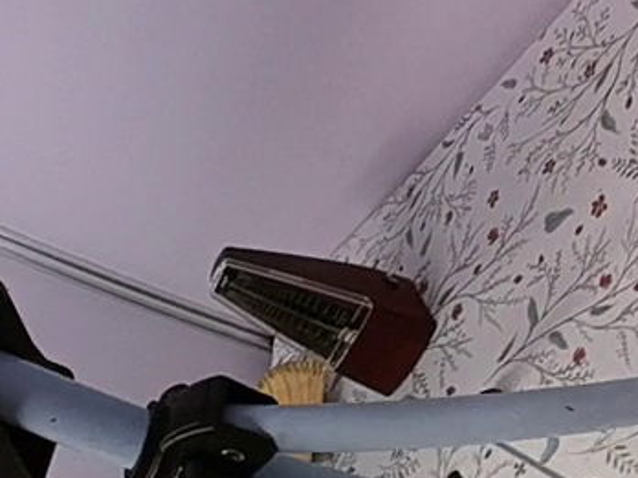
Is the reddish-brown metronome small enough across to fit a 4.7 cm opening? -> no
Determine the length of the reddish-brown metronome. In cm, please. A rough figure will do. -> 21 cm
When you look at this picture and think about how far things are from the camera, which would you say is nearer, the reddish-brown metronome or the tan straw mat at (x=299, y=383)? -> the reddish-brown metronome
